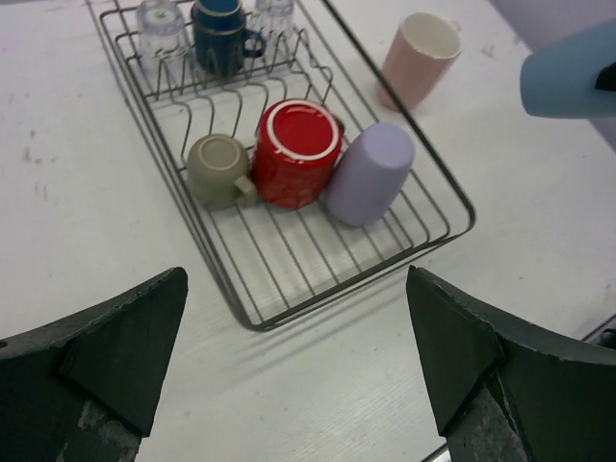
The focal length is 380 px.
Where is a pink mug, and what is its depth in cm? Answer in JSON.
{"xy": [420, 57], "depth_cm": 44.6}
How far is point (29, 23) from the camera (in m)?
0.472
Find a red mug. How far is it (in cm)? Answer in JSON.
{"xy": [298, 149], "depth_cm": 35.1}
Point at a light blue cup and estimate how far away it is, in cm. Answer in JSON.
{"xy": [561, 72], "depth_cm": 28.7}
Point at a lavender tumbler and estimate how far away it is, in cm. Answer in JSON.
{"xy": [371, 173], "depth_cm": 34.8}
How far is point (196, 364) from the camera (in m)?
0.361
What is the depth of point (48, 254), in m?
0.370
